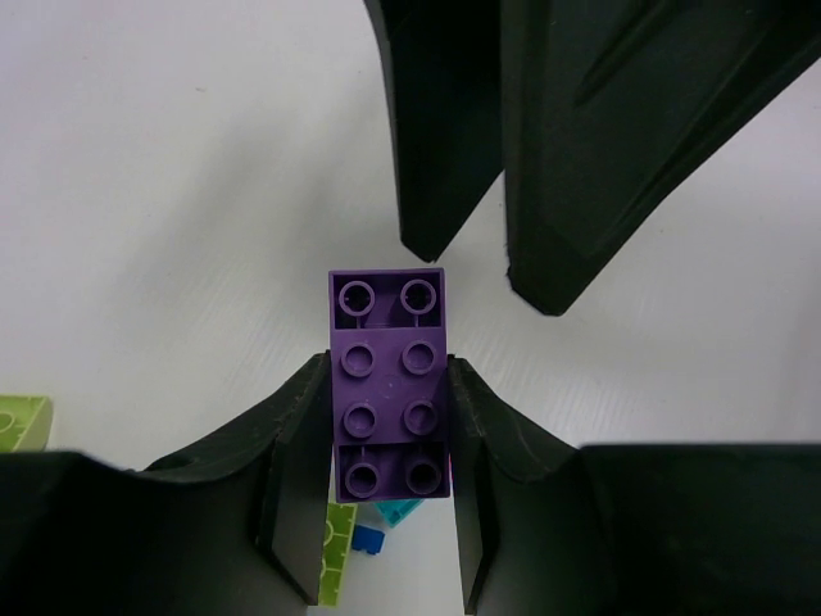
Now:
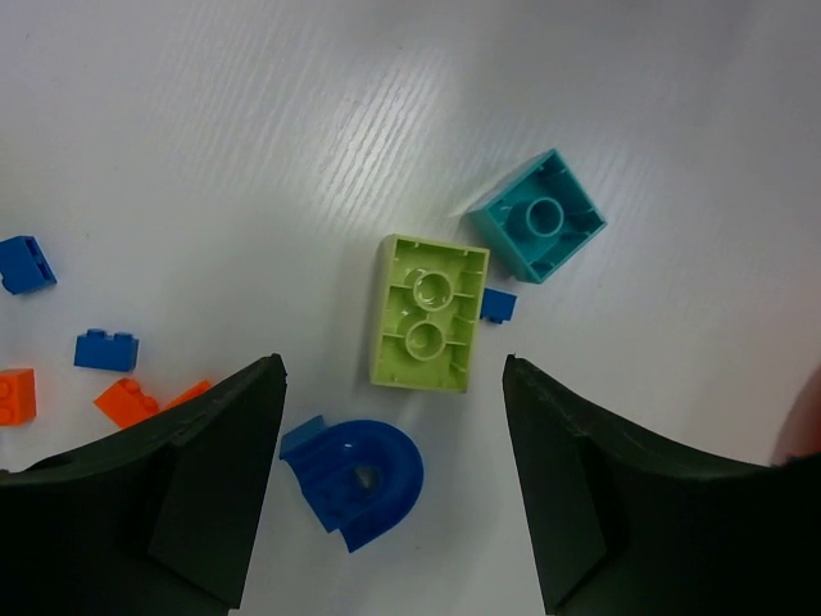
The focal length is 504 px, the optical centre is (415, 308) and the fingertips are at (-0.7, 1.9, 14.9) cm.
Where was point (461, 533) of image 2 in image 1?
out of view
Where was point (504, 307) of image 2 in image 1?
[375, 542]
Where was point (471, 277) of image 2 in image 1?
[344, 523]
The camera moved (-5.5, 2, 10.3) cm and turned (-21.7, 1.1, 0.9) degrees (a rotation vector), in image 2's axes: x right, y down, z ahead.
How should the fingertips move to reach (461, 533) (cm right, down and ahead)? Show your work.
In image 1: out of view, so can't triangulate
Depth ≈ 19.4 cm
Right of the camera = (x − centre x) × depth / focal length = (461 − 415) × 19.4 / 504 = 1.8 cm
Down from the camera = (y − centre y) × depth / focal length = (533 − 308) × 19.4 / 504 = 8.7 cm
Offset = (right, down, depth) − fingertips = (1.8, 8.7, 19.4) − (-0.7, 1.9, 14.9) = (2.5, 6.8, 4.5) cm
Between the fingers? no
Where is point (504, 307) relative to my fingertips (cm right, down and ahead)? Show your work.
In image 1: (375, 542)
Lens distortion: small
Corrected for the turn = (375, 542) rotated by (21.7, -1.1, -0.9) degrees = (371, 337)
Parallax in x = 371 − 504 = -133 px
Pixels from centre = 371 − 415 = -44 px
Depth = (focal length × move right − pixels from centre × move ahead) / parallax = (504 × (-5.5) − (-44) × 10.3) / (-133) = (-2772 − (-453.2)) / (-133) = -2318.8 / (-133) = 17.4 cm
Right of the camera = (x − centre x) × depth / focal length = (504 − 415) × 17.4 / 504 = 3.1 cm
Down from the camera = (y − centre y) × depth / focal length = (307 − 308) × 17.4 / 504 = 0.0 cm
Offset = (right, down, depth) − fingertips = (3.1, 0.0, 17.4) − (-0.7, 1.9, 14.9) = (3.8, -1.9, 2.5) cm
Between the fingers? no
